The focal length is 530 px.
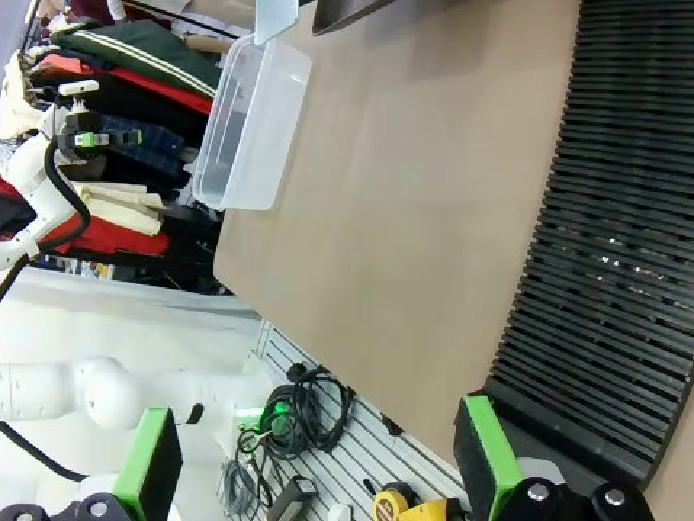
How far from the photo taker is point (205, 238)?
2.385m

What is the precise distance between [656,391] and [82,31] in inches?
79.84

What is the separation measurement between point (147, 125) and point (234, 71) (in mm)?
1031

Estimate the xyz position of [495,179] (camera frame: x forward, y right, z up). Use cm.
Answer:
(52.0, 15.3, 8.3)

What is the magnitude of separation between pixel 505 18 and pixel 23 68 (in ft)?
6.147

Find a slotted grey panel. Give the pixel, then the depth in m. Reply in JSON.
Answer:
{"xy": [352, 479], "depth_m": 0.827}

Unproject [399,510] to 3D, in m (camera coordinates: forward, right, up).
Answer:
(0.673, 0.078, -0.347)

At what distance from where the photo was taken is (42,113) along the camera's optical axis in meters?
1.623

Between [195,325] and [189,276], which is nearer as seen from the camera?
[195,325]

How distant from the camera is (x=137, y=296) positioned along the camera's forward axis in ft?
7.110

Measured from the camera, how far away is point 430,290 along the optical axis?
573 millimetres

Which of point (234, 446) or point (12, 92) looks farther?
point (12, 92)

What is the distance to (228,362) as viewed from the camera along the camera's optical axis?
7.109 feet

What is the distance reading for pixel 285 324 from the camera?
0.822 m

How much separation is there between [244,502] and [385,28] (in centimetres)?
99.6

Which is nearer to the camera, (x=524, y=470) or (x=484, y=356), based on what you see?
(x=524, y=470)

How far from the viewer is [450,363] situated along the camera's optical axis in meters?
0.530

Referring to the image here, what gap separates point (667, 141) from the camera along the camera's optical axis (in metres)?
0.350
